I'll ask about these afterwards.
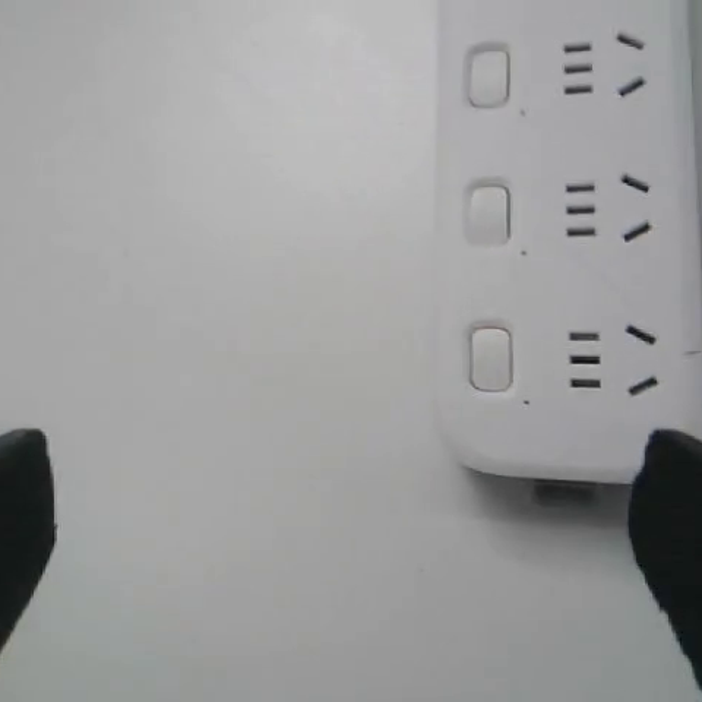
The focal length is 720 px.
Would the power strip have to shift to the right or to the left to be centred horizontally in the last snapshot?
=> left
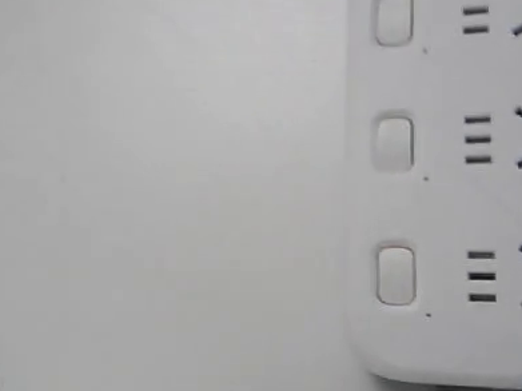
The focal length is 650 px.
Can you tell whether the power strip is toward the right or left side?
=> right
